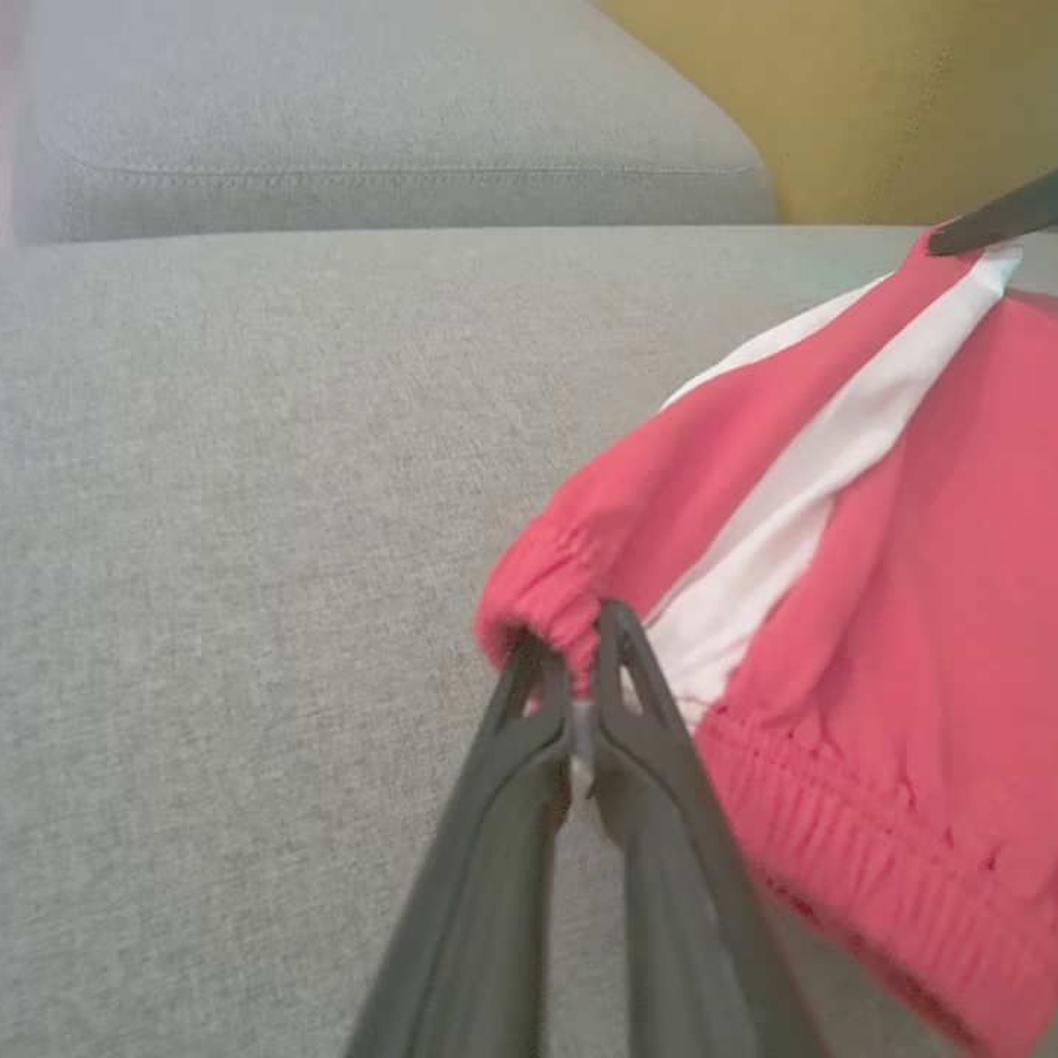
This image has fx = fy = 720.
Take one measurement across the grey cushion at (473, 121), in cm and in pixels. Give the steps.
True span ≈ 52.6 cm
Opposite edges: (22, 121), (731, 121)
Span in the image = 731 - 22 = 709 px
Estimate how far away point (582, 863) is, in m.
0.153
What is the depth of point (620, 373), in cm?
26.8
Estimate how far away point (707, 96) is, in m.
0.714
